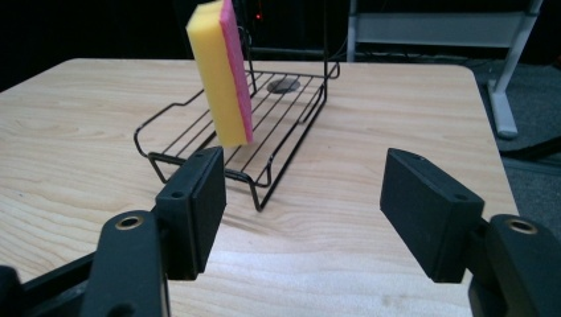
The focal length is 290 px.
**Question:** Work out whether the wooden table seen at column 397, row 105 or the sponge seen at column 218, row 73 is the more distant one.
**Answer:** wooden table

**Question:** Work out whether the point at column 56, row 29 or the point at column 72, row 289 is the more distant one.
**Answer:** point at column 56, row 29

**Question:** Work out whether the point at column 28, row 204 or the point at column 295, row 246 is the more distant one.
**Answer:** point at column 28, row 204

**Question:** Work out whether the point at column 74, row 75 or the point at column 209, row 238 is the more distant one.
**Answer:** point at column 74, row 75

**Question:** Report the depth value at the point at column 316, row 140. In meters, please. Number only.
**Answer:** 0.315

**Question:** what is distance between the sponge seen at column 218, row 73 and the wooden table seen at column 397, row 105
In meters, please. Number only.
**Answer:** 0.230

